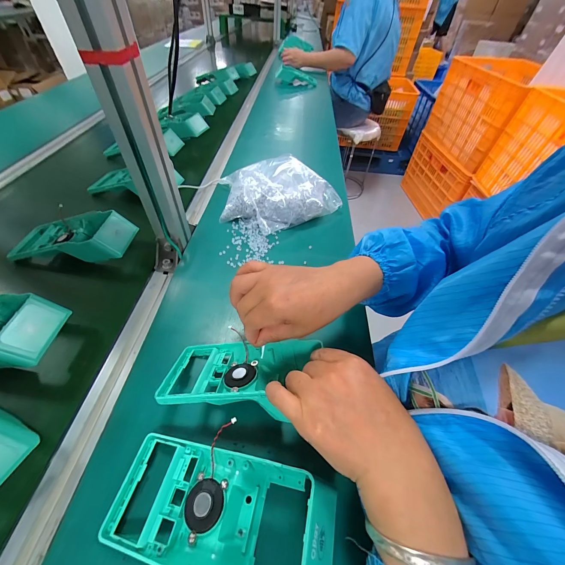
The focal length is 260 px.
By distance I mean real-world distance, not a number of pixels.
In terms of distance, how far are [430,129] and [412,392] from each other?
1.996 meters

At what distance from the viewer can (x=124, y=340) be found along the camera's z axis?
337 mm

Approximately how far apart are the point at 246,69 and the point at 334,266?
1290 mm

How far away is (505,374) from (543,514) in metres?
0.076

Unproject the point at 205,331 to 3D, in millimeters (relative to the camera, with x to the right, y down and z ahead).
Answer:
(-105, 66, 349)

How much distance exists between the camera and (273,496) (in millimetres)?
241

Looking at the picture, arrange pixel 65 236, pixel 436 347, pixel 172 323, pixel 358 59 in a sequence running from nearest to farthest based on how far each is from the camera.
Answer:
pixel 436 347
pixel 172 323
pixel 65 236
pixel 358 59

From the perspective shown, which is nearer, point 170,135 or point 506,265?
point 506,265

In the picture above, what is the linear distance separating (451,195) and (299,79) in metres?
1.099

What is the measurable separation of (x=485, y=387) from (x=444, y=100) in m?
2.026

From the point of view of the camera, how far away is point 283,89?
1115mm

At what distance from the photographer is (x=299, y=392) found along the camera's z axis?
0.679ft

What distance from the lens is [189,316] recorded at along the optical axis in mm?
363

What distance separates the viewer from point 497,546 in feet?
0.457

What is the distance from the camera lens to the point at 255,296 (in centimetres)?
27.0

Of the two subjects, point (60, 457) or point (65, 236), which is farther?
point (65, 236)

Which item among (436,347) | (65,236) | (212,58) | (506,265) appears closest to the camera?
(506,265)

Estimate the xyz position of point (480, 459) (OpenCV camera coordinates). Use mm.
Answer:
(126, 113, 163)

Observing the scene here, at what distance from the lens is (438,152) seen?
163.0 cm

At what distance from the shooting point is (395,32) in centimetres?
133.3

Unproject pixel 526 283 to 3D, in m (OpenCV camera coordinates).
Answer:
(0.153, 0.000, 0.161)

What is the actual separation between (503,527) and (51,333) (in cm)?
44.2
